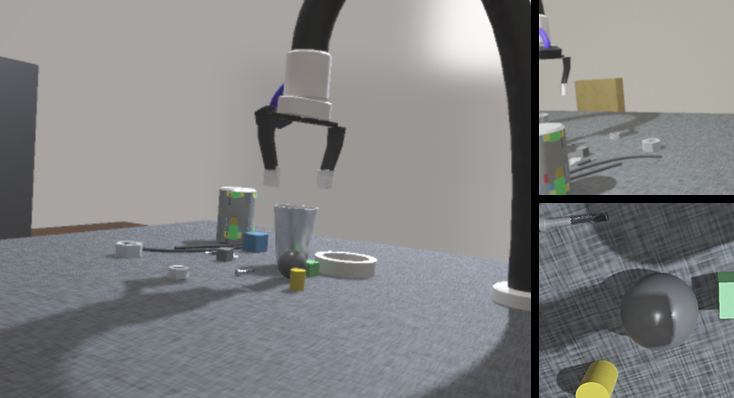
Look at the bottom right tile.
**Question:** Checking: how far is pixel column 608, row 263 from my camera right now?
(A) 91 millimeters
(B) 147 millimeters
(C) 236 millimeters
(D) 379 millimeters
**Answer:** (C)

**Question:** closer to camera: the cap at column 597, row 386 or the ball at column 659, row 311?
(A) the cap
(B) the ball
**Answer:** (B)

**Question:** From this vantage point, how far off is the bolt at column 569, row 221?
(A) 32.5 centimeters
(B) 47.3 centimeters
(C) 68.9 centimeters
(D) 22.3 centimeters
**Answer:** (D)

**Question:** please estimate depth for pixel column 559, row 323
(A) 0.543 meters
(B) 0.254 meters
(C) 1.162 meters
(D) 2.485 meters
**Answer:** (B)

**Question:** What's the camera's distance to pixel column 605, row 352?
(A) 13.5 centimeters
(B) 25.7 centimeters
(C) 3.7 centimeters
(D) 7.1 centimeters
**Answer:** (B)

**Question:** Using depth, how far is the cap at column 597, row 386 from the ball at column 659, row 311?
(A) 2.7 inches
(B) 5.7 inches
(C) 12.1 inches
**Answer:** (A)

